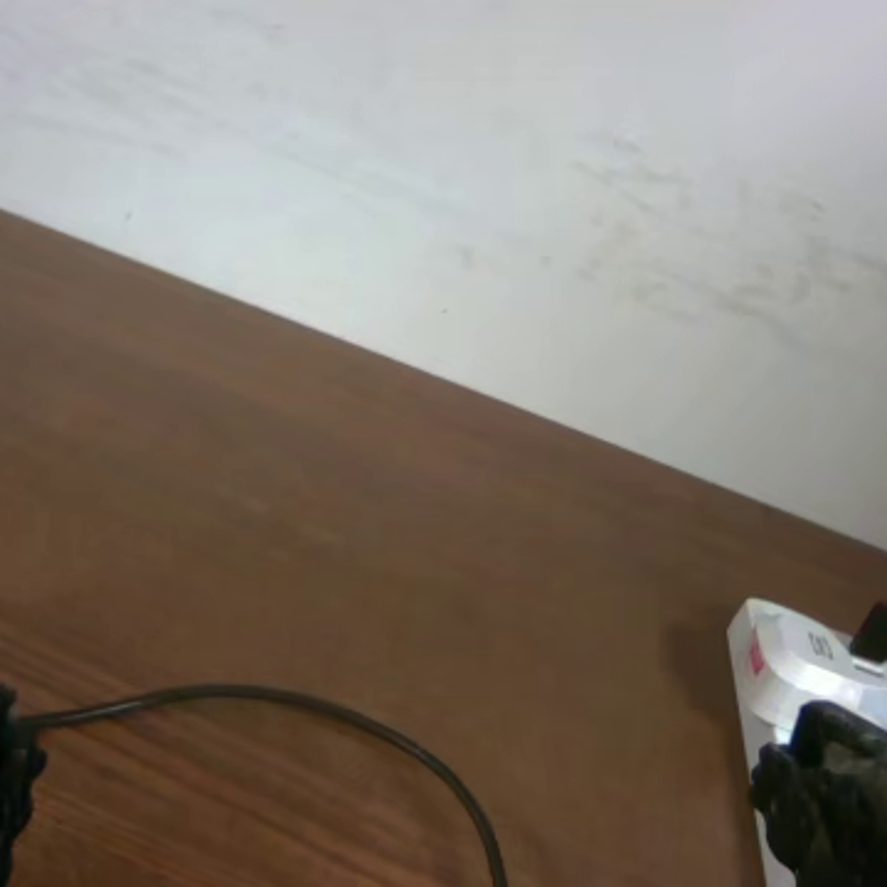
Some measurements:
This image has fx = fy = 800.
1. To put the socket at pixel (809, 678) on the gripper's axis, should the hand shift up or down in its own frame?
The gripper should go down.
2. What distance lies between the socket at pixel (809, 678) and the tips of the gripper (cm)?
Distance is 30.7 cm.
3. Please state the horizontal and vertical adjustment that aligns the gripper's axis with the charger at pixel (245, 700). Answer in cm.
Shift 6.5 cm left and 14.9 cm down.
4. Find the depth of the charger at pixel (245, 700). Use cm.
It's roughly 30.9 cm from the lens.
